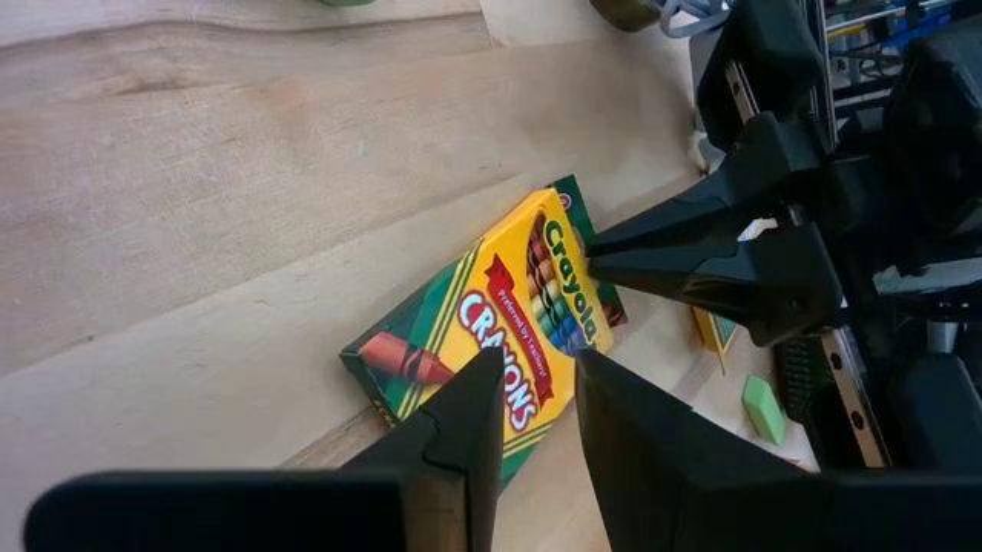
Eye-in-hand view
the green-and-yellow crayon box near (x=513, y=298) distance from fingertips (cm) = 5.4
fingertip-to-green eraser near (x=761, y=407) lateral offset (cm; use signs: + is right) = 16.7
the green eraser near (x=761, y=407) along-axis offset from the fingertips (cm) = 18.5
